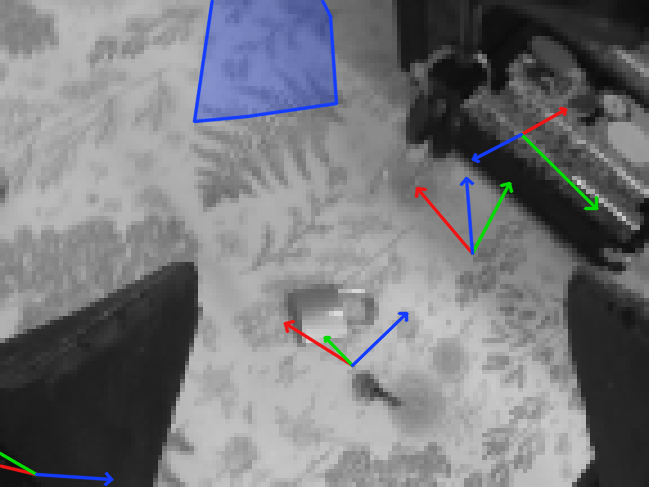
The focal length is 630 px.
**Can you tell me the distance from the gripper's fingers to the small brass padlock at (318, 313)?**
10.4 inches

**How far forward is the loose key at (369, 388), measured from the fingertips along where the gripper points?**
3.3 inches

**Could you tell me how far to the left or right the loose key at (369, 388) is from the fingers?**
left: 0.3 inches

